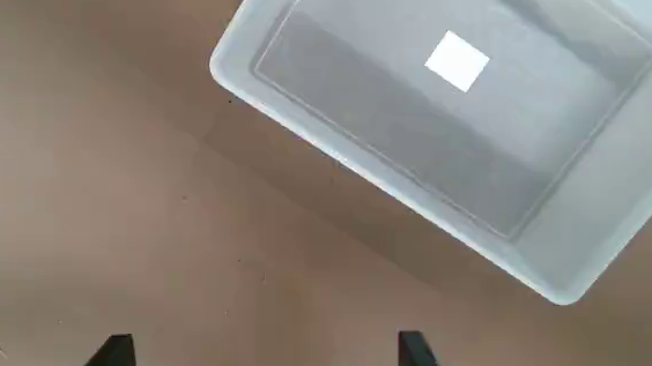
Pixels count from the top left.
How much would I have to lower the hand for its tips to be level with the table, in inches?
The drop is 10.7 inches.
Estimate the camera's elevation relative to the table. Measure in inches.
The camera is at 16.2 inches.
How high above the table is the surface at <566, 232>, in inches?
It's 1.8 inches up.
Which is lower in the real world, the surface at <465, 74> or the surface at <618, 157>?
The surface at <465, 74> is lower.
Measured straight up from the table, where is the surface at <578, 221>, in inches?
It's 1.8 inches up.
